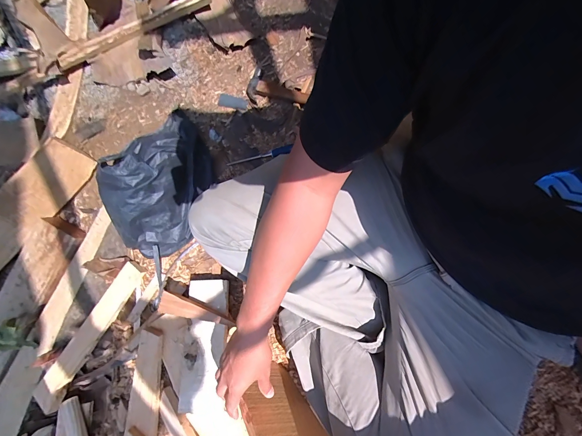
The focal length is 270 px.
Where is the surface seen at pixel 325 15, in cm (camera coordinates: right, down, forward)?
(9.2, -54.4, 73.7)

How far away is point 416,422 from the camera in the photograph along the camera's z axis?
0.395 m

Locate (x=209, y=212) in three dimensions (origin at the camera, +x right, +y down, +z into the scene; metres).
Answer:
(-0.123, -0.008, 0.416)

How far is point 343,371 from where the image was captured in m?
0.474

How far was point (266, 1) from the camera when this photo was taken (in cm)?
73.9

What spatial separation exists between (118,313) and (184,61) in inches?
27.14

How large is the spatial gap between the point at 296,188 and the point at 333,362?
1.083ft

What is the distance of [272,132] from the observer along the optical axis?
2.351 ft

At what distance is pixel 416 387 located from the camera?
41.0 cm

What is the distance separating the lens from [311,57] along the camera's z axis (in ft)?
2.431

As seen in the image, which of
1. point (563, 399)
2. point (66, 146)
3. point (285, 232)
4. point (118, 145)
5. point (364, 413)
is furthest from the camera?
point (118, 145)

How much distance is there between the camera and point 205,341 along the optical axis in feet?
1.957

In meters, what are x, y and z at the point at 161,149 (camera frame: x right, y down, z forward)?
(-0.319, -0.170, 0.680)

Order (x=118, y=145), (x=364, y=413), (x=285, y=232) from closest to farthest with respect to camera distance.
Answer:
(x=285, y=232) < (x=364, y=413) < (x=118, y=145)

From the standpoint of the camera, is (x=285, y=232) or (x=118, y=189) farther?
(x=118, y=189)

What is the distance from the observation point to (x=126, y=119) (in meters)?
0.744

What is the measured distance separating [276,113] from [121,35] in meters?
0.446

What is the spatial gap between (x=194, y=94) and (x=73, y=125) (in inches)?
13.09

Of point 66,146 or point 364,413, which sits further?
point 66,146

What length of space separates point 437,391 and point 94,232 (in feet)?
2.625

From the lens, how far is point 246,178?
467 millimetres

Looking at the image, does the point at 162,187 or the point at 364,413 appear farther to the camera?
the point at 162,187

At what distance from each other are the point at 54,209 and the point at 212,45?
612 millimetres
